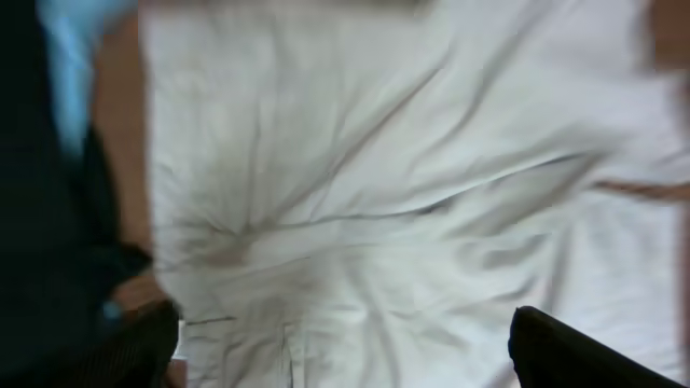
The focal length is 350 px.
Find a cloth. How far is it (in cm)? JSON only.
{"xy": [389, 138], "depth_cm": 33.9}
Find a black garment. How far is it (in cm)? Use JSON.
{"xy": [66, 263], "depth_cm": 28.6}
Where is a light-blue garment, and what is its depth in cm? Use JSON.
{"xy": [78, 21], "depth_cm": 29.8}
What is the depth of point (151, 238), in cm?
32.2
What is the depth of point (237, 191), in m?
0.33
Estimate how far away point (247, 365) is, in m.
0.34
